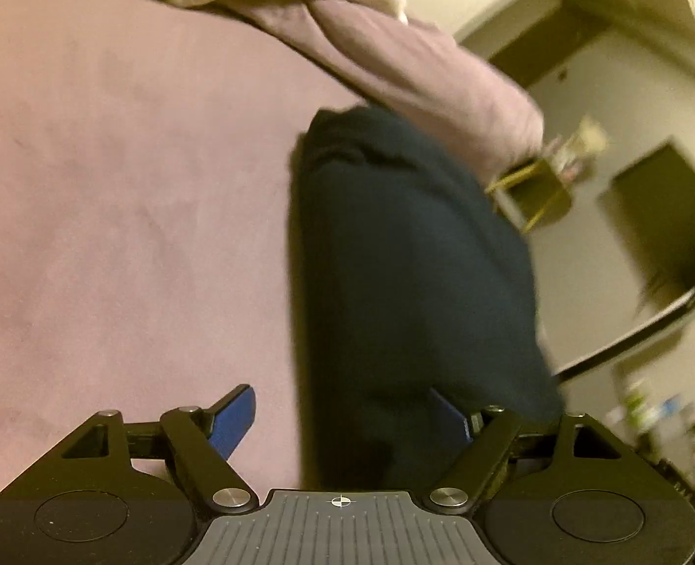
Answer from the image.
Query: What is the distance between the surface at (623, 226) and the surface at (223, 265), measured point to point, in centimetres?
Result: Approx. 227.1 cm
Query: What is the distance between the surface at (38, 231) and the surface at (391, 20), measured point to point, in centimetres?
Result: Approx. 71.1 cm
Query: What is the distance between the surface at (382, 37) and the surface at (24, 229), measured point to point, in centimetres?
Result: Approx. 65.0 cm
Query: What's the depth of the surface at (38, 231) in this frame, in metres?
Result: Approx. 0.153 m
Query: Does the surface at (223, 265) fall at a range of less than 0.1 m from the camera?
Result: Nope
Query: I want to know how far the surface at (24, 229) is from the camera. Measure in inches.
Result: Approx. 5.8 in
